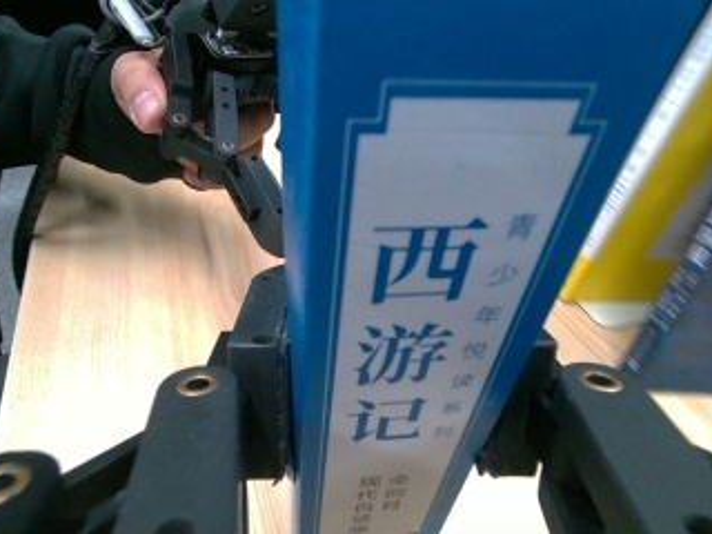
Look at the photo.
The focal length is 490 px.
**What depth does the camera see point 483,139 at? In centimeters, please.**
4

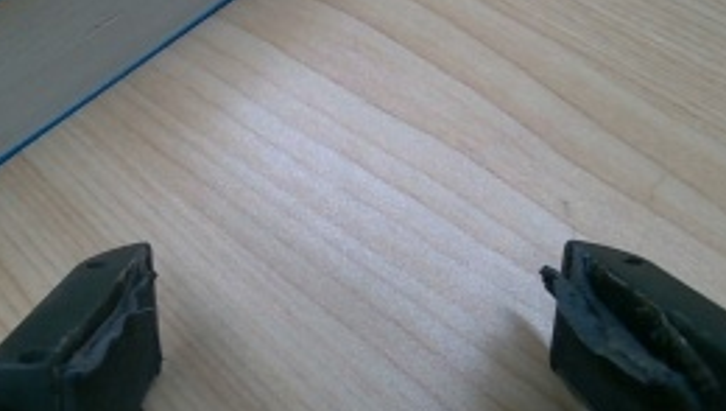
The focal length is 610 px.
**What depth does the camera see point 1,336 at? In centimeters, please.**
10

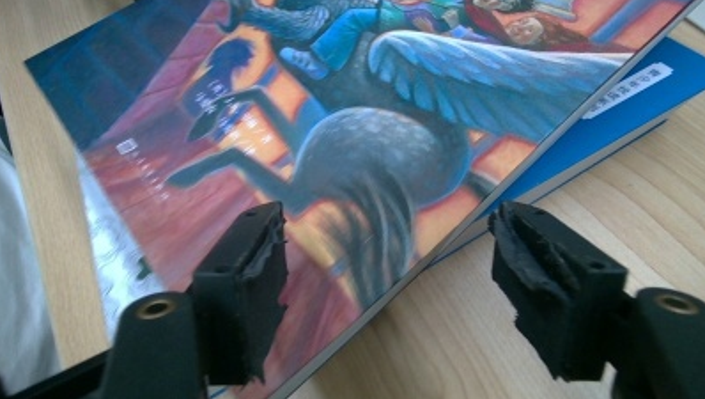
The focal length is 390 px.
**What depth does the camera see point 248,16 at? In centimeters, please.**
16

